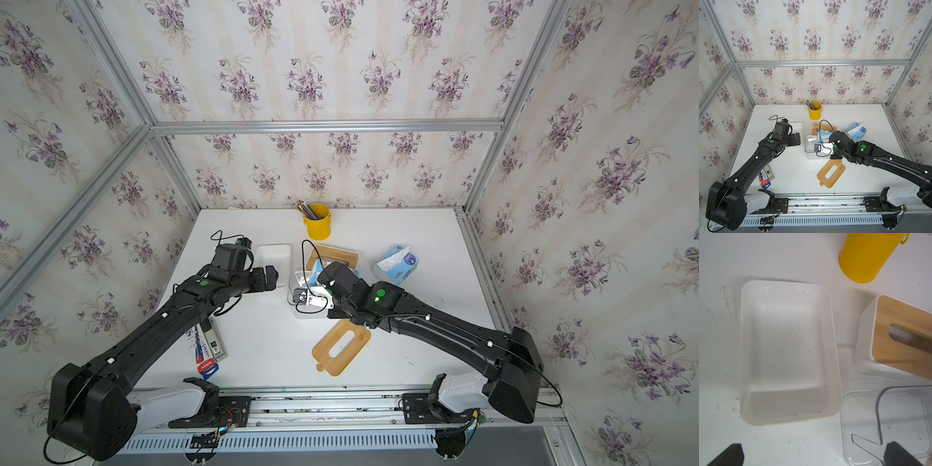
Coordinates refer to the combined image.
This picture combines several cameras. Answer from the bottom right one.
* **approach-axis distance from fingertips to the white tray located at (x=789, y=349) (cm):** 17.7
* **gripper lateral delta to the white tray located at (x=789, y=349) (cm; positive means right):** -4.3
